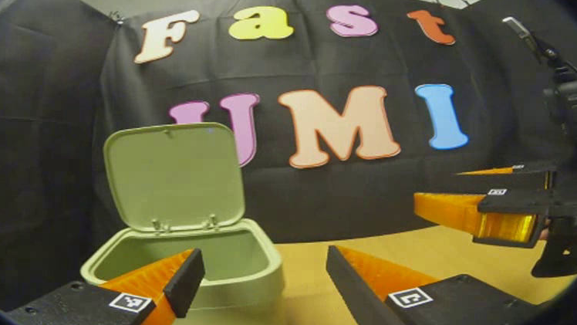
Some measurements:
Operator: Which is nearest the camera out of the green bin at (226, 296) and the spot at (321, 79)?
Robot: green bin at (226, 296)
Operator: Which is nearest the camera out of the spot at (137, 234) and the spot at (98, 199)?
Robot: spot at (137, 234)
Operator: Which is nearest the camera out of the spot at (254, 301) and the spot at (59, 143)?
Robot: spot at (254, 301)
